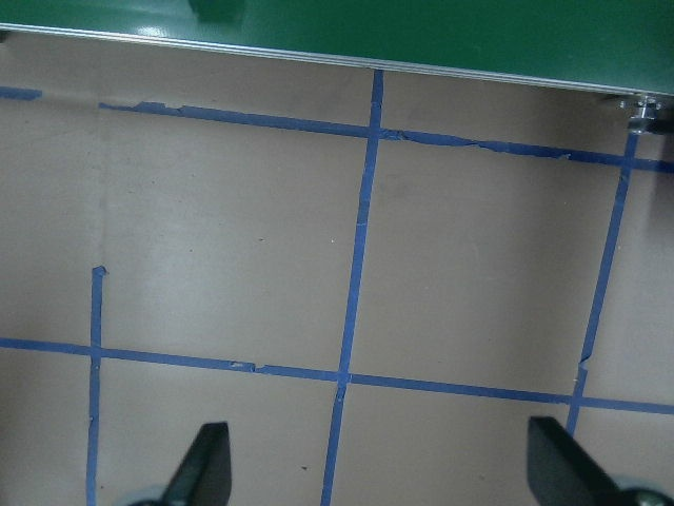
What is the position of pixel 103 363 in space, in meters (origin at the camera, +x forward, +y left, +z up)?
(0.486, 0.234, -0.109)

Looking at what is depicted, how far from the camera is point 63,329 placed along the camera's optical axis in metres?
0.479

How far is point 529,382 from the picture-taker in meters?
0.493

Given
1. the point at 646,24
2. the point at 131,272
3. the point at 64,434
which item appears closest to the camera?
the point at 646,24

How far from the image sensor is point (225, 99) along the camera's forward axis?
441 millimetres

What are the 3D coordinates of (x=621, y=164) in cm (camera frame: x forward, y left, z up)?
(45.4, -26.2, 8.2)

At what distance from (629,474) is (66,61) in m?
0.685

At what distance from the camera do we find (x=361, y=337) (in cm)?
48.3

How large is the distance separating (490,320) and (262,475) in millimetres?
283

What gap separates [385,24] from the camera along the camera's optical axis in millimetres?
365

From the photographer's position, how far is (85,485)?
1.678ft

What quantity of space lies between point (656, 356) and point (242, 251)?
424 mm

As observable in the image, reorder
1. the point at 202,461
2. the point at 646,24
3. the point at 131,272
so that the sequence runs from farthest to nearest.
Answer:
1. the point at 131,272
2. the point at 646,24
3. the point at 202,461

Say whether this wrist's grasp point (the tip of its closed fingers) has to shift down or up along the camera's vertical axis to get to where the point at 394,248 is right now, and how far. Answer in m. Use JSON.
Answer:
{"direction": "up", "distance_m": 0.062}

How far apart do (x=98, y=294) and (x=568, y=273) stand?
454 mm

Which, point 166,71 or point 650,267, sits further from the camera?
point 650,267

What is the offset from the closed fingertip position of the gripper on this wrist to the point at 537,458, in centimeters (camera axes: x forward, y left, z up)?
(-2.3, -4.4, 0.0)

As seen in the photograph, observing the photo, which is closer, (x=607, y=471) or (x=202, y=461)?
(x=202, y=461)

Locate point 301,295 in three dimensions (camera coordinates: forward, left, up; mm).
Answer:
(475, 36, -41)

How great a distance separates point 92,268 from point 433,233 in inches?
12.89

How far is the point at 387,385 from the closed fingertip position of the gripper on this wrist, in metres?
0.343

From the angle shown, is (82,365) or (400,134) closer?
(400,134)

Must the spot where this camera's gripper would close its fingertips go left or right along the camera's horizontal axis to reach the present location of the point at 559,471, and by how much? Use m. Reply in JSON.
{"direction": "right", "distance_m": 0.044}

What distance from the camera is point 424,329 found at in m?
0.482

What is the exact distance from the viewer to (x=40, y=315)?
0.477 m

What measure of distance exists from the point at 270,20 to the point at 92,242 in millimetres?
265

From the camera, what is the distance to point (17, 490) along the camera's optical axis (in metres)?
0.512
